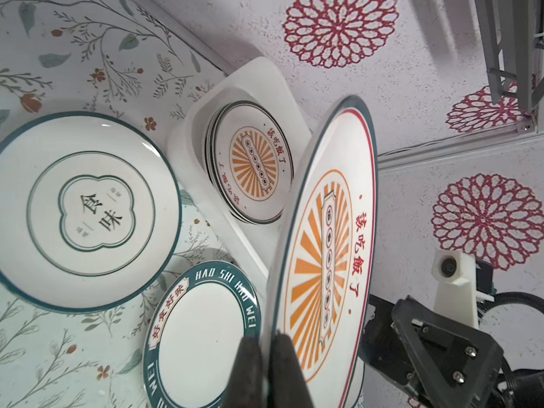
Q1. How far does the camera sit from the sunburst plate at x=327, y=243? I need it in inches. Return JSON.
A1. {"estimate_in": 6.1}

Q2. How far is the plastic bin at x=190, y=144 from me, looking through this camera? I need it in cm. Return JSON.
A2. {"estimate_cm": 31.0}

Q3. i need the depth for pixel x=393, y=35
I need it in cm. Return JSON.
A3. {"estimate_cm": 43.9}

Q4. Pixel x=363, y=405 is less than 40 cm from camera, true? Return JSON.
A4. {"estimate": false}

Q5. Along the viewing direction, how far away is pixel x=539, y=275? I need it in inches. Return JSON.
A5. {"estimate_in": 23.5}

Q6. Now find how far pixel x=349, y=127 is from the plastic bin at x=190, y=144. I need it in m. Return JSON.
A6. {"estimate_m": 0.209}

